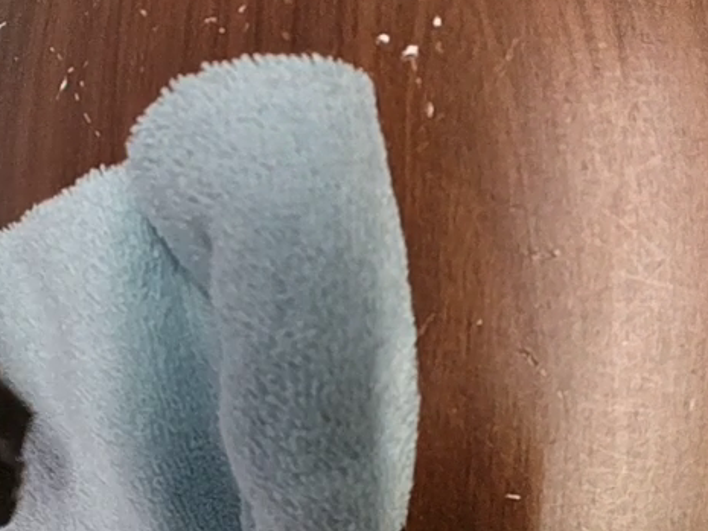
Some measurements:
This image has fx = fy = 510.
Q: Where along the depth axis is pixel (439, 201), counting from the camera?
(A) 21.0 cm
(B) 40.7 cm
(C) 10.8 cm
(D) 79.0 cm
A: C
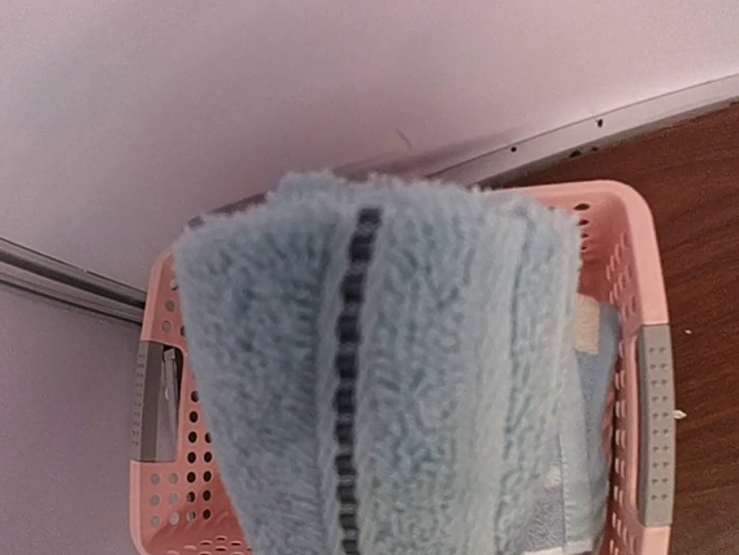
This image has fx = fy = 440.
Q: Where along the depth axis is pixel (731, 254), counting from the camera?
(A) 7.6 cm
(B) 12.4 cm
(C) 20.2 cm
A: C
